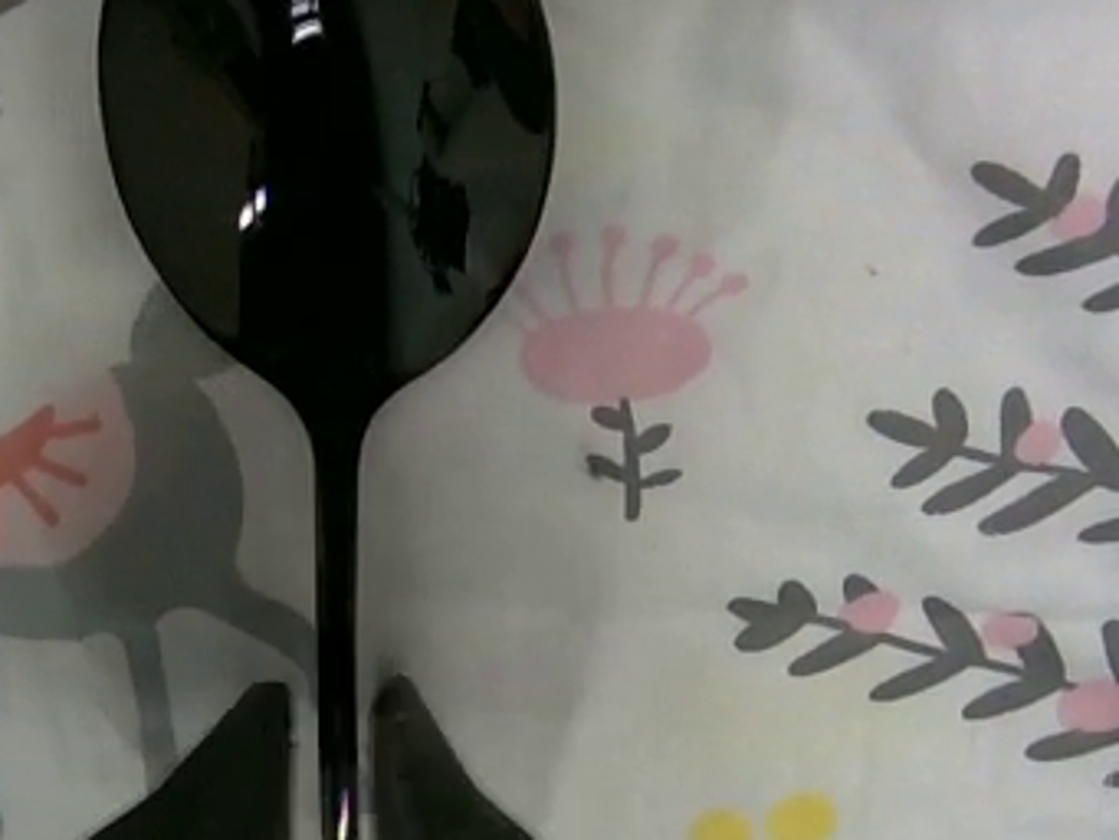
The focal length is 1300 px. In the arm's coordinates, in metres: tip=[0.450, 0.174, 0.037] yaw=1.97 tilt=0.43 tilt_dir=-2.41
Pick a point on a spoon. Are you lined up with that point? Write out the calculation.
Spoon: at (323, 18)
Where the gripper would land: (331, 702)
Offset right in the picture: about 0.004 m
Offset up in the picture: about 0.074 m
Picture right, in the arm's axes = (cos(yaw), sin(yaw)) = (cos(1.97), sin(1.97)) = (-0.389, 0.921)
Picture up, in the arm's axes = (-sin(yaw), cos(yaw)) = (-0.921, -0.389)
Move = offset right * picture right + offset up * picture up = 0.004 * (-0.389, 0.921) + 0.074 * (-0.921, -0.389) = (-0.070, -0.025) m
New position = tip + move = (0.450, 0.174) + (-0.070, -0.025) = (0.380, 0.149) m
Length of the move = sqrt((-0.070)^2 + (-0.025)^2) = 0.074 m
Lined up (within 0.02 m)? 0.074 >= 0.02, so no
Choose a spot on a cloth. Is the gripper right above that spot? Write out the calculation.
Cloth: at (900, 526)
Where the gripper would land: (331, 702)
Offset right in the picture: about 0.059 m
Offset up in the picture: about 0.026 m
Picture right, in the arm's axes = (cos(yaw), sin(yaw)) = (cos(1.97), sin(1.97)) = (-0.389, 0.921)
Picture up, in the arm's axes = (-sin(yaw), cos(yaw)) = (-0.921, -0.389)
Move = offset right * picture right + offset up * picture up = 0.059 * (-0.389, 0.921) + 0.026 * (-0.921, -0.389) = (-0.047, 0.044) m
New position = tip + move = (0.450, 0.174) + (-0.047, 0.044) = (0.403, 0.218) m
Length of the move = sqrt((-0.047)^2 + 0.044^2) = 0.064 m
Lined up (within 0.02 m)? 0.064 >= 0.02, so no
